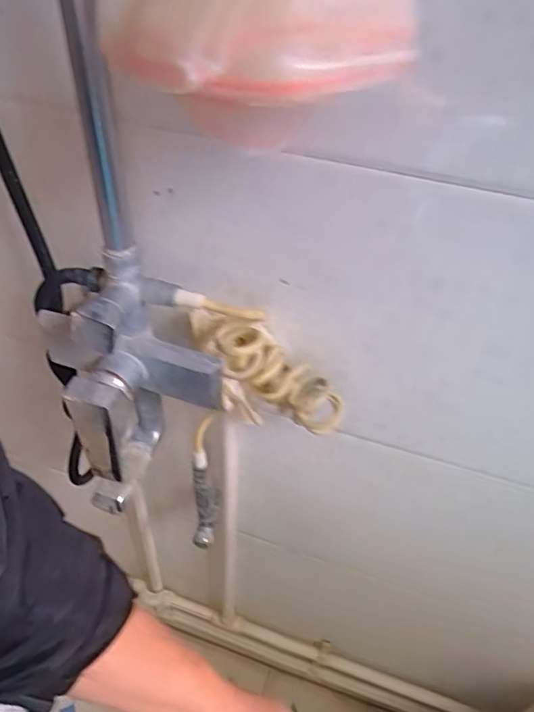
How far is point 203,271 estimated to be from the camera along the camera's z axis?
48.4 centimetres

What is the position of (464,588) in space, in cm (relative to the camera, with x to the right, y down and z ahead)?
(26.6, 31.2, 70.0)

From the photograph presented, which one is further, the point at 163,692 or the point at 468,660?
the point at 468,660

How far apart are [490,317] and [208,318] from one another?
0.824 ft

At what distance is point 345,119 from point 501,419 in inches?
12.59

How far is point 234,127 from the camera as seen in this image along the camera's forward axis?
27.0 centimetres

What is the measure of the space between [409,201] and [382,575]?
57.3 centimetres

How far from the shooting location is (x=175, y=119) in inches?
15.65

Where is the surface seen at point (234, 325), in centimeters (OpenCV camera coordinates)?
(-2.9, -2.8, 47.7)

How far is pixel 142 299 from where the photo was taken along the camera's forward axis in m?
0.44

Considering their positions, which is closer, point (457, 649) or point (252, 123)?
point (252, 123)

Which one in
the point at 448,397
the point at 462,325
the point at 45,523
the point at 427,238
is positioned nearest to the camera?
the point at 45,523

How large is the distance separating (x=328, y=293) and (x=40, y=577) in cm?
30.8

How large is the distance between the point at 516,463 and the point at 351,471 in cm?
18.1

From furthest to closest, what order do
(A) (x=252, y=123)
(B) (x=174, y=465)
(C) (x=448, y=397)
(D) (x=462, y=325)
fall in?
(B) (x=174, y=465), (C) (x=448, y=397), (D) (x=462, y=325), (A) (x=252, y=123)

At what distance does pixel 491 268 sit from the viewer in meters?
0.40

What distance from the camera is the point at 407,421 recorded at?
533 millimetres

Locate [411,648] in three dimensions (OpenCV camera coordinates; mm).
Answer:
(237, 479, 850)

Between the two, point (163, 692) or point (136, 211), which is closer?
point (163, 692)

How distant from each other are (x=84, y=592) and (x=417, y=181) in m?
0.38

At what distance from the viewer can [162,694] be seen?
1.346 feet

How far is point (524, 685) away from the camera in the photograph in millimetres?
801

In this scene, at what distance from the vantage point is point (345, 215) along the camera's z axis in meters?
0.40
